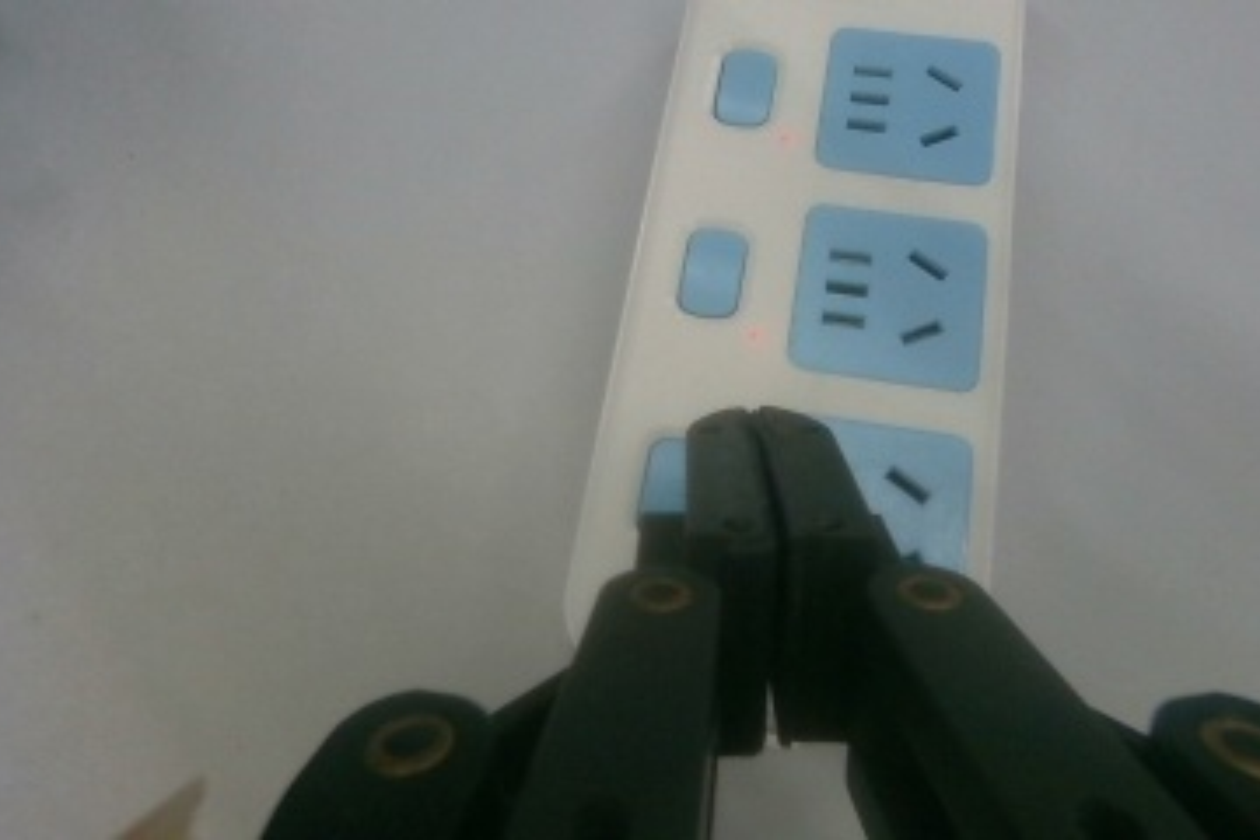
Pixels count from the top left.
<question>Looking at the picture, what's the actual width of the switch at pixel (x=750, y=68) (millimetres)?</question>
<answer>12 mm</answer>
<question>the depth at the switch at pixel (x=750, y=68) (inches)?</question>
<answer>6.2 in</answer>
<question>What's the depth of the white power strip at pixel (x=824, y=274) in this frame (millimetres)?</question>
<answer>144 mm</answer>
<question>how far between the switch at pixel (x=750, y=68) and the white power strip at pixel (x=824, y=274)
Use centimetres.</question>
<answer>5.0 cm</answer>
